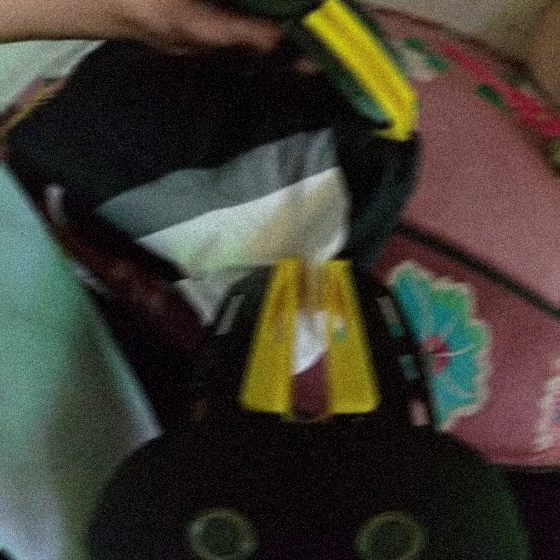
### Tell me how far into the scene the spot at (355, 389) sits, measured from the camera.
approximately 63 mm

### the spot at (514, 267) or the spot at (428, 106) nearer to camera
the spot at (514, 267)

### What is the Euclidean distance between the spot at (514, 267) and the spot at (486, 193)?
approximately 118 mm

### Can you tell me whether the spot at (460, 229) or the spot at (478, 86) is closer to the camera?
the spot at (460, 229)

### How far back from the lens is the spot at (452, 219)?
approximately 240 mm

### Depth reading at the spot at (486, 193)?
approximately 250 mm

